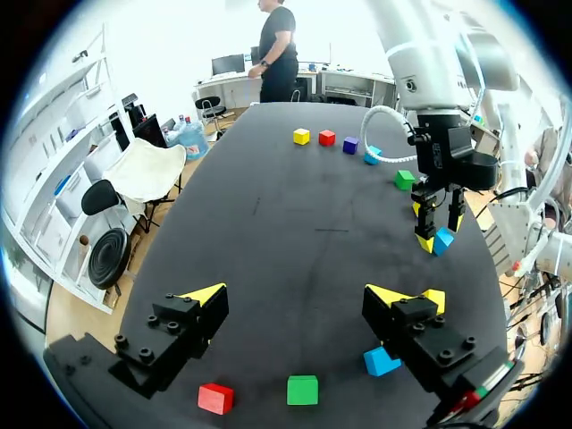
> Next: pixel <246, 67> or pixel <293, 248>, which is closer to the camera?
Pixel <293, 248>.
> So how far away from us is pixel <313, 222> in this picture?
~29.5 cm.
> Which is closer to the camera if you compare pixel <194, 239> and pixel <426, 228>?
Pixel <426, 228>.
> Distance of pixel <163, 81> from the lens?
~146.3 cm.
> Give me the range from the camera to pixel <309, 268>.
~24.6 cm.
